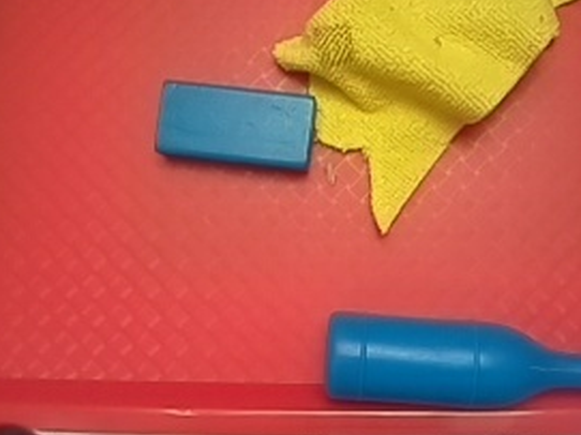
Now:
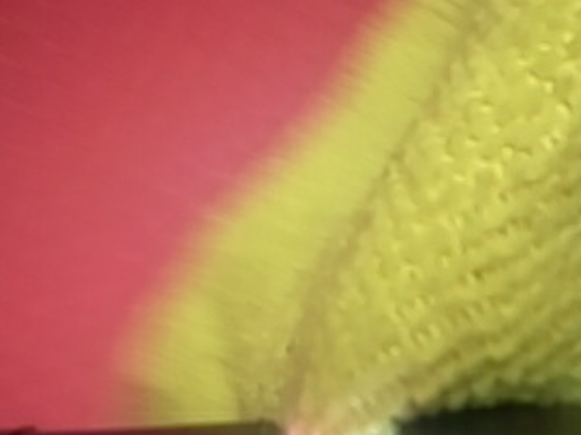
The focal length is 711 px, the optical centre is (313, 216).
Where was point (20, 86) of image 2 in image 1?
out of view
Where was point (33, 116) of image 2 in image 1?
out of view
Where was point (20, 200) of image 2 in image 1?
out of view
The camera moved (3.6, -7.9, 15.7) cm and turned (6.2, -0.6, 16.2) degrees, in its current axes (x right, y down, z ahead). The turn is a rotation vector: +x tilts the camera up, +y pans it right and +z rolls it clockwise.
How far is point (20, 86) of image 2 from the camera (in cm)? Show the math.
Same point in image 1: out of view, so can't triangulate
Depth by eye ≈ 16.8 cm
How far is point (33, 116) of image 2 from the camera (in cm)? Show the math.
Same point in image 1: out of view, so can't triangulate
Depth by eye ≈ 16.6 cm
